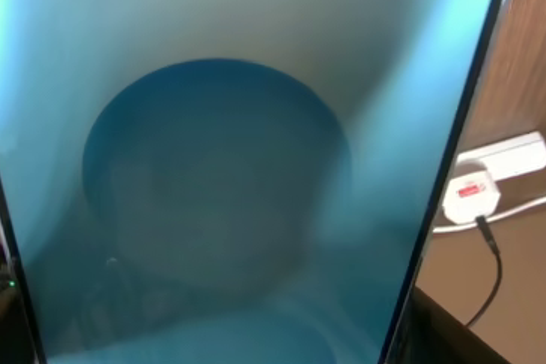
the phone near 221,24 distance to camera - 6 cm
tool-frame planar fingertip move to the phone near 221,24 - right: 0 cm, up: 6 cm
